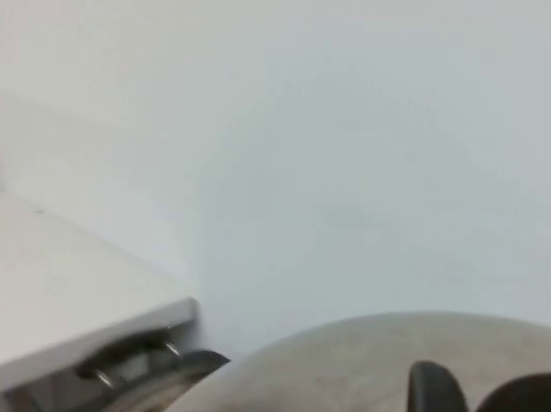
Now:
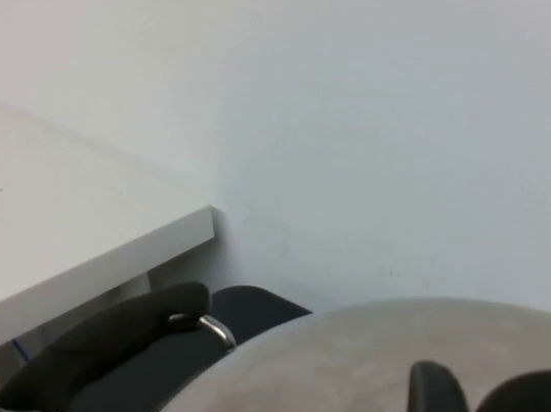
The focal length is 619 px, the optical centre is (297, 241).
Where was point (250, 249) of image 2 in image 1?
[215, 330]
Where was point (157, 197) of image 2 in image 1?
[156, 289]
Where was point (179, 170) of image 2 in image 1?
[174, 271]
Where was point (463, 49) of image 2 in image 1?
[328, 224]
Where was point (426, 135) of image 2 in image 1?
[313, 267]
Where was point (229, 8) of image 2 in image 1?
[213, 180]
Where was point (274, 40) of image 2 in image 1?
[236, 202]
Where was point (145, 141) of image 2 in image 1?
[154, 250]
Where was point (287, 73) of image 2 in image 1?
[242, 221]
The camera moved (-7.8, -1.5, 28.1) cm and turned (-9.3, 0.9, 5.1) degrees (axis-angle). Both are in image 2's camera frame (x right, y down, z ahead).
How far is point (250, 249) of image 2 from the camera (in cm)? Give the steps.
Same point in image 1: (215, 330)
Lens distortion: small
Without the rotation = (215, 330) rotated by (9.3, -0.9, -5.1) degrees = (210, 236)
Shift in x = 210 − 250 = -40 px
Pixels from centre = 210 − 297 = -87 px
Depth = (focal length × move right − pixels from centre × move ahead) / shift = (619 × (-7.8) − (-87) × 28.1) / (-40) = (-4828.2 − (-2444.7)) / (-40) = -2383.5 / (-40) = 59.6 cm
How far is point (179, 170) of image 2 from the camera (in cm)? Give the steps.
Same point in image 1: (174, 271)
Lens distortion: small
Without the rotation = (174, 271) rotated by (9.3, -0.9, -5.1) degrees = (162, 182)
Shift in x = 162 − 179 = -17 px
Pixels from centre = 162 − 297 = -135 px
Depth = (focal length × move right − pixels from centre × move ahead) / shift = (619 × (-7.8) − (-135) × 28.1) / (-17) = (-4828.2 − (-3793.5)) / (-17) = -1034.7 / (-17) = 60.9 cm
